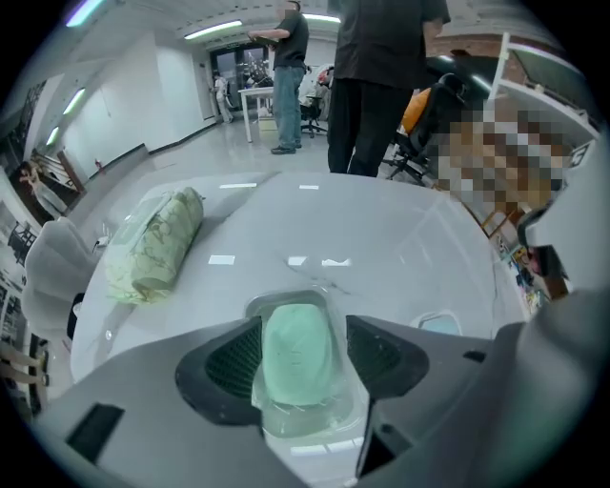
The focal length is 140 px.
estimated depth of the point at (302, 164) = 140 cm
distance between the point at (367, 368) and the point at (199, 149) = 301 cm
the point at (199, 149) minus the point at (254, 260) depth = 165 cm
